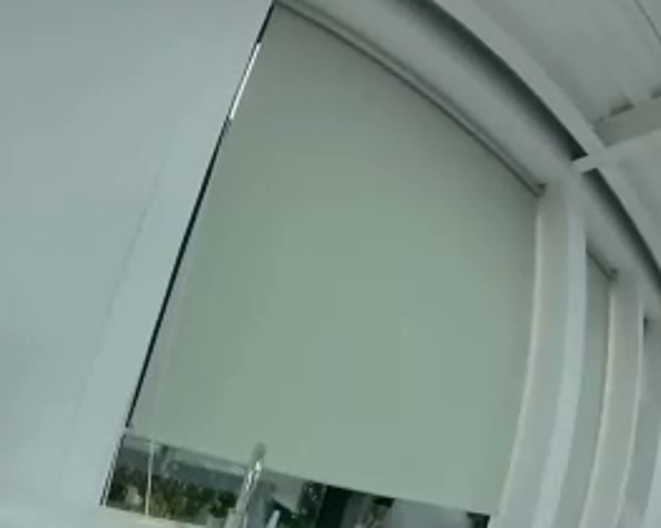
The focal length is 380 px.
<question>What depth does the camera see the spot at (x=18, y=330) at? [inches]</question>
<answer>roughly 20.8 in</answer>
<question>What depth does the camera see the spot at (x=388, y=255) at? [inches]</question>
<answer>roughly 51.6 in</answer>
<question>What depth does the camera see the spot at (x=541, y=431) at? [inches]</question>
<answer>roughly 58.3 in</answer>
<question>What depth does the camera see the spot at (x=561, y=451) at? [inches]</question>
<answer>roughly 57.7 in</answer>
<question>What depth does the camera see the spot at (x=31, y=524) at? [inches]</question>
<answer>roughly 15.6 in</answer>
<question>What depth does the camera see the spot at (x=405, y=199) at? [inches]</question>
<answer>roughly 56.2 in</answer>
